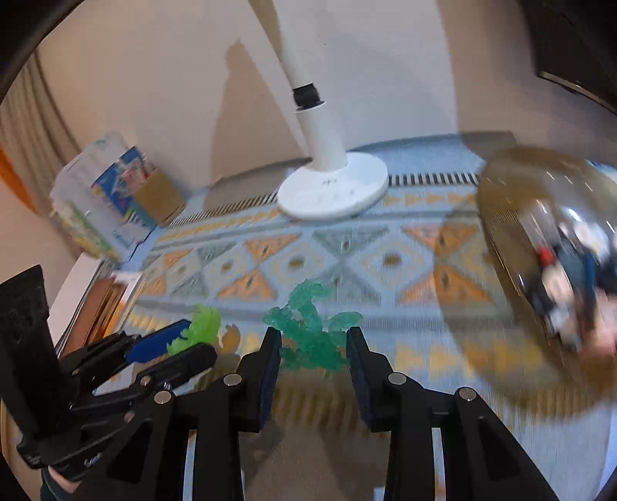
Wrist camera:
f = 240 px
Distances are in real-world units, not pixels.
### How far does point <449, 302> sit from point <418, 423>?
14.1 centimeters

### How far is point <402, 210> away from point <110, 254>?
62.6 centimeters

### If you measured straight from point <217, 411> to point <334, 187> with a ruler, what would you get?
28.2 centimeters

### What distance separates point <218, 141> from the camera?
39.0 centimeters

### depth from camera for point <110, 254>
43.1 centimeters

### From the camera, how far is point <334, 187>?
29.1 centimeters

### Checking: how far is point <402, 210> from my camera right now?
24.9 centimeters

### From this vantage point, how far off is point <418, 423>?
5.5 centimeters

